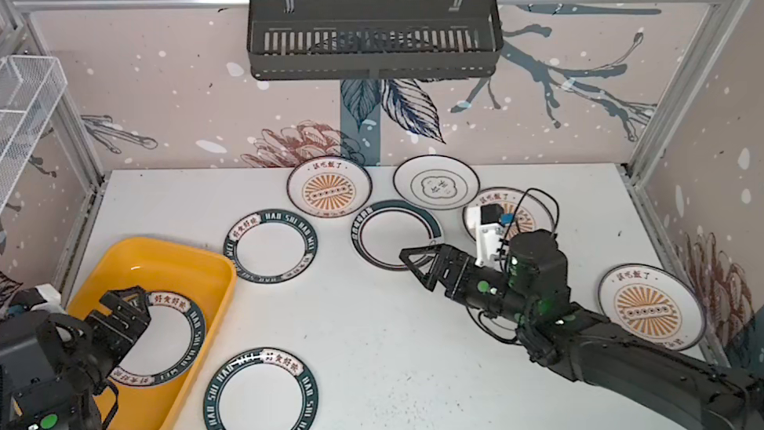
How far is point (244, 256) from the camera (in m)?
1.08
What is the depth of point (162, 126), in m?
1.18
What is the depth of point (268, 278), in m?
1.03
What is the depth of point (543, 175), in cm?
121.9
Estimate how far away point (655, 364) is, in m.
0.55
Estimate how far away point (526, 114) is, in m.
1.17
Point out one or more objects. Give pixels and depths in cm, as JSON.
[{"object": "green rim plate front", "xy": [259, 403], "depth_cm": 89.7}, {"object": "black hanging wire basket", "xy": [298, 38], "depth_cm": 107.6}, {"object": "green rim plate", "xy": [266, 245], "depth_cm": 110.3}]
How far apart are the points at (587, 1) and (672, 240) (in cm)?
51.1
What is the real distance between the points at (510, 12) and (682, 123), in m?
0.44
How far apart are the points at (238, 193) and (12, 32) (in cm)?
49.9
